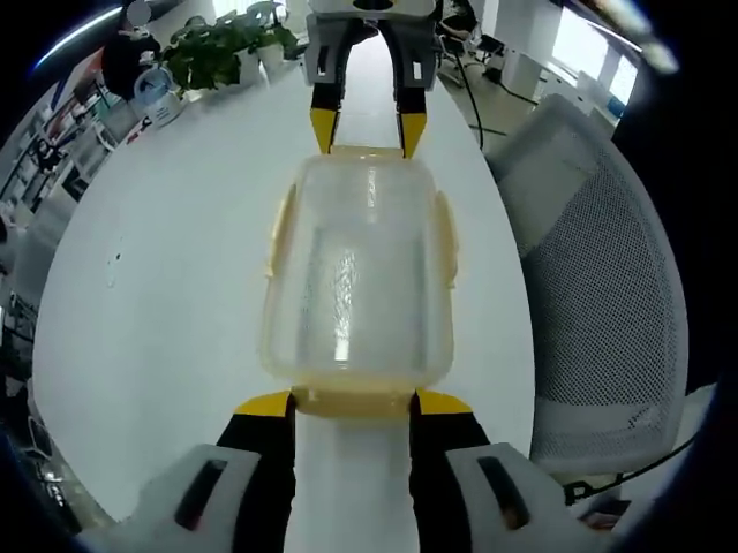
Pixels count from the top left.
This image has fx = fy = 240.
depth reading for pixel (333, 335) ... 6.9 inches
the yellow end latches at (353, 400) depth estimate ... 4.3 inches
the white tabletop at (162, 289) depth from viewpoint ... 9.0 inches
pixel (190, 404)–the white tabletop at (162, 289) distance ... 5.8 inches
